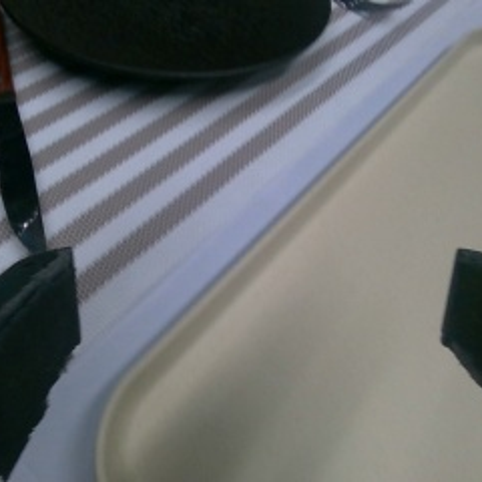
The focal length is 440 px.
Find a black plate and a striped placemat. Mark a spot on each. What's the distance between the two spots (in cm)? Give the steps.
Black plate: at (171, 39), depth ≈ 26.1 cm
Striped placemat: at (159, 155), depth ≈ 21.9 cm
Difference in the image plane ≈ 7.8 cm
Depth difference = 26.1 - 21.9 = 4.2 cm
Straight-line distance = √(difference in the image plane² + depth difference²) = √(7.8² + 4.2²) = 8.9 cm
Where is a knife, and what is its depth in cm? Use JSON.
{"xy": [17, 181], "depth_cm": 19.4}
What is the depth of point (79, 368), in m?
0.16
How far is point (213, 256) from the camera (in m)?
0.19
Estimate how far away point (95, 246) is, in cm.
18.5
